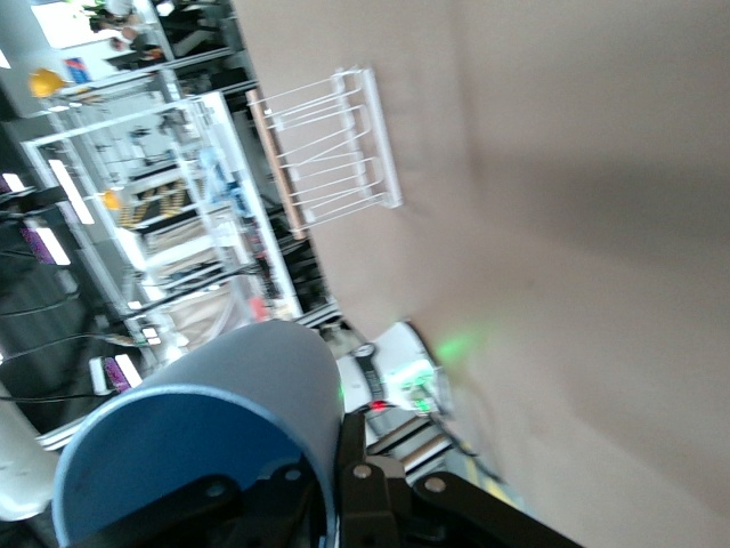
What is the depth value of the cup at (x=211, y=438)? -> 7.0 inches
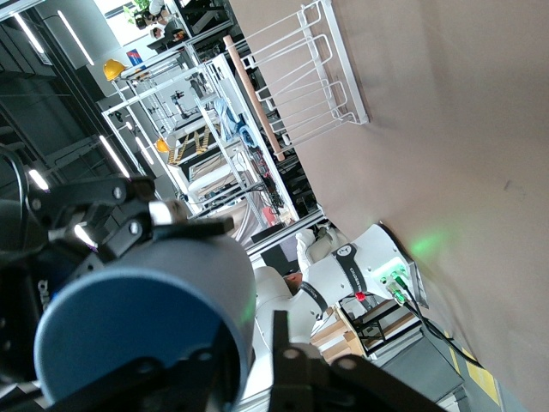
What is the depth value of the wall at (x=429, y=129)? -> 19.0 inches
